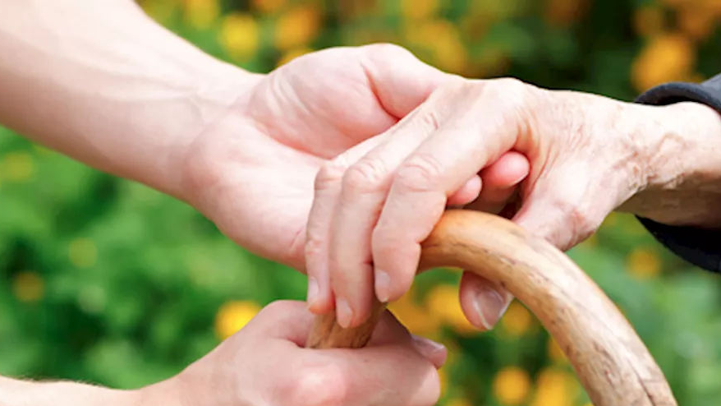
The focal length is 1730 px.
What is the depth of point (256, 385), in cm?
82.9
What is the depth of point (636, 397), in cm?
70.1
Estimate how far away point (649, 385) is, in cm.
70.2
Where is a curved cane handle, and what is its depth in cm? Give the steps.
Pixel: (560, 314)
Endpoints: (424, 242), (677, 405)
Size in pixels = sqrt((677 - 424)^2 + (405 - 242)^2) = 301 px
Actual size ≈ 12.5 cm
Depth = focal length * actual size / size in pixels = 1730 * 12.5 / 301 = 71.8 cm
